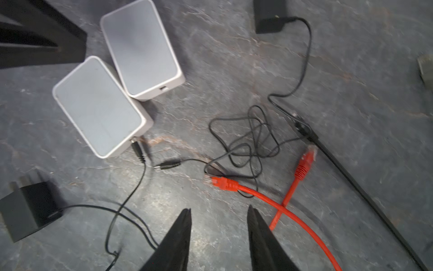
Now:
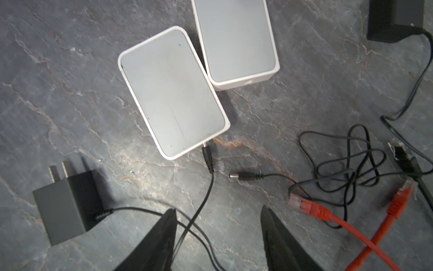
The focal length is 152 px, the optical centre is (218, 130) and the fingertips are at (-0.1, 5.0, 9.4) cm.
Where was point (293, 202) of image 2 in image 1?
[205, 179]
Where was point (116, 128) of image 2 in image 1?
[61, 145]
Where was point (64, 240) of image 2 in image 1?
[23, 237]
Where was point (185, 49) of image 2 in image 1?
[102, 72]
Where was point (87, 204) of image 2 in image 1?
[41, 208]
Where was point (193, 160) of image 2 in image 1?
[124, 159]
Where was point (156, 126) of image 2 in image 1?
[90, 135]
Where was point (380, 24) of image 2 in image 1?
[257, 20]
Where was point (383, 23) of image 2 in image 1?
[258, 19]
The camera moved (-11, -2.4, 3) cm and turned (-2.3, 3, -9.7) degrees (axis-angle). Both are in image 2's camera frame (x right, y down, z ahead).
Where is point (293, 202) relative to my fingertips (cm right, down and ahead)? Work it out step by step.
Match in image 1: (205, 179)
Lens distortion: small
Without the rotation = (205, 179) rotated by (2.3, -3, 9.7) degrees = (190, 169)
Parallax in x = 190 − 293 = -103 px
Pixels from centre = 190 − 218 = -28 px
Depth = (focal length × move right − pixels from centre × move ahead) / parallax = (152 × (-11) − (-28) × 3) / (-103) = (-1672 − (-84)) / (-103) = -1588 / (-103) = 15.4 cm
Right of the camera ≈ 7.5 cm
Down from the camera ≈ 6.8 cm
From the fingertips = (right, down, depth) − fingertips = (7.5, 6.8, 15.4) − (-0.1, 5.0, 9.4) = (7.6, 1.8, 6.0) cm
Would the fingertips close on that exact spot? no
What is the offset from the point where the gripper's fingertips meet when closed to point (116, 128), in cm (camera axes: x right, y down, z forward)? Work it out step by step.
Match in image 1: (61, 145)
Lens distortion: small
Without the rotation = (61, 145) rotated by (2.3, -3, 9.7) degrees = (44, 111)
Parallax in x = 44 − 116 = -72 px
Pixels from centre = 44 − 218 = -174 px
Depth = (focal length × move right − pixels from centre × move ahead) / parallax = (152 × (-11) − (-174) × 3) / (-72) = (-1672 − (-522)) / (-72) = -1150 / (-72) = 16.0 cm
Right of the camera = (x − centre x) × depth / focal length = (116 − 218) × 16.0 / 152 = -10.7 cm
Down from the camera = (y − centre y) × depth / focal length = (128 − 130) × 16.0 / 152 = -0.2 cm
From the fingertips = (right, down, depth) − fingertips = (-10.7, -0.2, 16.0) − (-0.1, 5.0, 9.4) = (-10.6, -5.2, 6.6) cm
Would the fingertips close on that exact spot? no
